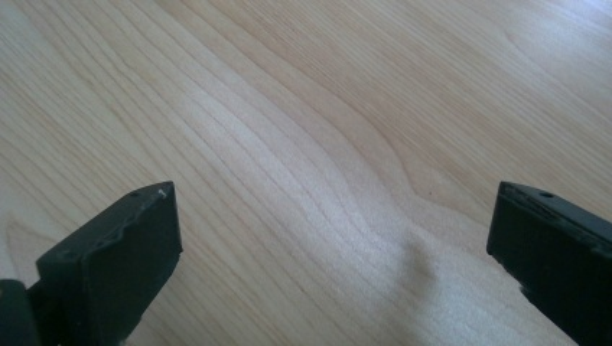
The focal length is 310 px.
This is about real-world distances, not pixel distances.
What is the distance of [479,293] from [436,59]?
11.2 centimetres

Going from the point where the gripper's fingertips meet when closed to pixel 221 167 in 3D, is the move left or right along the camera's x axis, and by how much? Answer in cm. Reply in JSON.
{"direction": "left", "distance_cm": 4.4}

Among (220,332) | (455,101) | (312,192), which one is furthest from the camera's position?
(455,101)

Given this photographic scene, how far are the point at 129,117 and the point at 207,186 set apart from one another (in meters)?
0.05

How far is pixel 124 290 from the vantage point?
0.06 meters

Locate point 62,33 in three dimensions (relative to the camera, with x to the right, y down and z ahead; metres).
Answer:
(-0.124, -0.071, 0.159)

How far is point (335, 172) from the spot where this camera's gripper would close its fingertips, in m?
0.02

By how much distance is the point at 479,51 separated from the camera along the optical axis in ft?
0.53

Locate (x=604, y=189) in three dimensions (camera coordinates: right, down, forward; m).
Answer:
(0.129, 0.007, 0.134)

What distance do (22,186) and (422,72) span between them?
18.4 centimetres

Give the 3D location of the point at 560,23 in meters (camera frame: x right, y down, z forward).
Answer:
(0.141, -0.083, 0.173)

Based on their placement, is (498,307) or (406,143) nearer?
(498,307)

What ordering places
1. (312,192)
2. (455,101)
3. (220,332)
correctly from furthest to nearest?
(455,101)
(312,192)
(220,332)

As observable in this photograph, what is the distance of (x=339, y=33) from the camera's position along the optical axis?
164mm

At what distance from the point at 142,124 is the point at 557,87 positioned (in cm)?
20.0

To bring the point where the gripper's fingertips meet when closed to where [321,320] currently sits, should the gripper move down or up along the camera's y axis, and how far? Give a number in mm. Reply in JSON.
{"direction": "down", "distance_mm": 46}

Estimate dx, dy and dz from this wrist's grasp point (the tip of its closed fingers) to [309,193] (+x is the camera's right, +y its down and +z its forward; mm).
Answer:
(-7, 2, 17)

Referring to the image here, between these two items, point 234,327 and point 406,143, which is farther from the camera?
point 406,143

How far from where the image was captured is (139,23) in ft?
0.53

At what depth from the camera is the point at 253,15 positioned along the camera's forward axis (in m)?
0.17

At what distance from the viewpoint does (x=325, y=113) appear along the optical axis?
145 millimetres

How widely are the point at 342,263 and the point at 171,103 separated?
0.10m

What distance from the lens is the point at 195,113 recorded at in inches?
5.61

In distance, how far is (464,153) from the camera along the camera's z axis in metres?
0.14

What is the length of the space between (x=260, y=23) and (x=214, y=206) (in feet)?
0.33

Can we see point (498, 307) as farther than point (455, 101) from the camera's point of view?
No

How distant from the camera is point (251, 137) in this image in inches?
5.45
